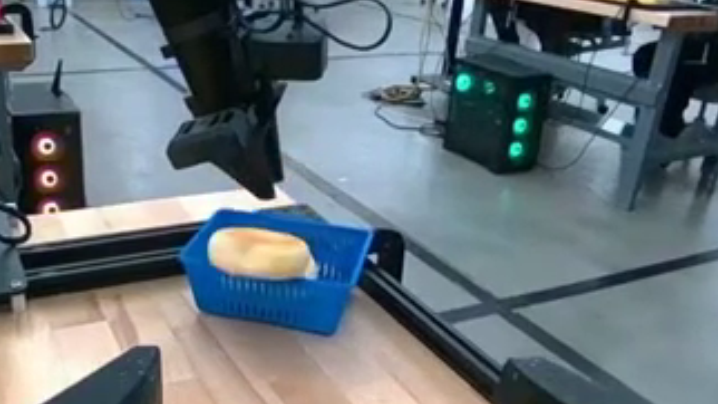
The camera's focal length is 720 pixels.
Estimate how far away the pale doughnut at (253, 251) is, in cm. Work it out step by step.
Real span ~ 8.9 cm
Edges: (208, 253), (311, 253)
Span in the image = 311 - 208 = 103 px
Depth = focal length * real span / span in the image = 720 * 8.9 / 103 = 62.2 cm
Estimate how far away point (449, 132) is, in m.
3.748
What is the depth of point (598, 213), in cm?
315.0
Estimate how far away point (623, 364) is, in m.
2.112
